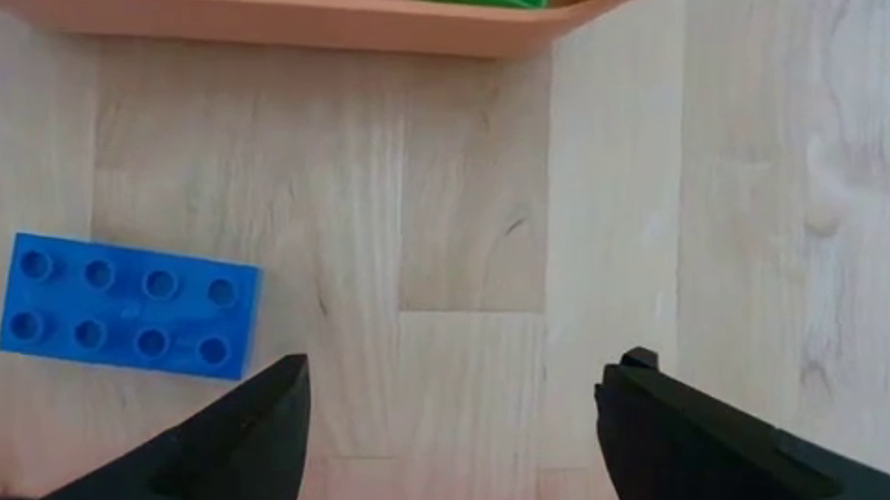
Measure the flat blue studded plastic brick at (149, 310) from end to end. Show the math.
Real span ~ 6.3 cm
Edge pixels: (5, 290), (253, 325)
Apparent span = sqrt((253 - 5)**2 + (325 - 290)**2) = 250 px
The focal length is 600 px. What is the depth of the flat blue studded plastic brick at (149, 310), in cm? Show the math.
Depth = focal length * real span / apparent span = 600 * 6.3 / 250 = 15.1 cm
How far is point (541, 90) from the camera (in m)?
0.192
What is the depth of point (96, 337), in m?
0.155
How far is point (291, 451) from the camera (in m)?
0.091
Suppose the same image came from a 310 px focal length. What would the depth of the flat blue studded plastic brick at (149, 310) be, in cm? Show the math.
Depth = focal length * real span / apparent span = 310 * 6.3 / 250 = 7.8 cm
